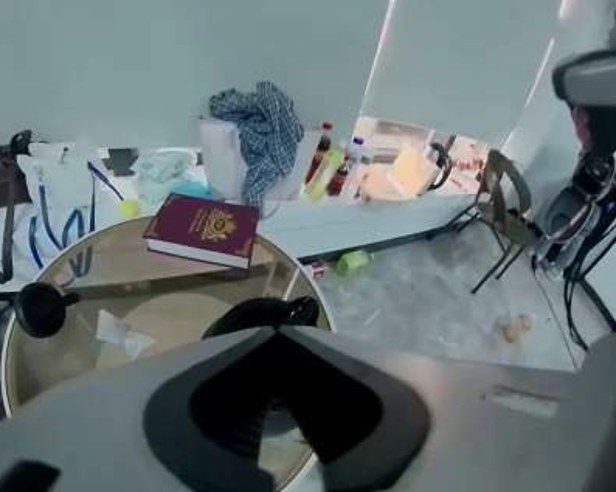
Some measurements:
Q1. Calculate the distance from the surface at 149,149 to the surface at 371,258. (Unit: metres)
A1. About 1.173 metres, straight-line.

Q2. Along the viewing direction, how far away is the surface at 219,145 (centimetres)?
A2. I'd say 57.5 centimetres.

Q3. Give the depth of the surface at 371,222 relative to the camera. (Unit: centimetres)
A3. 107.5 centimetres, roughly.

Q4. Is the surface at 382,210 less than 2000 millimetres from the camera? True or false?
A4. True

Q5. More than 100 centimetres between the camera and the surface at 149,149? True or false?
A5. False

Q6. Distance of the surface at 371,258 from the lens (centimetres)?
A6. Estimated at 131.4 centimetres.

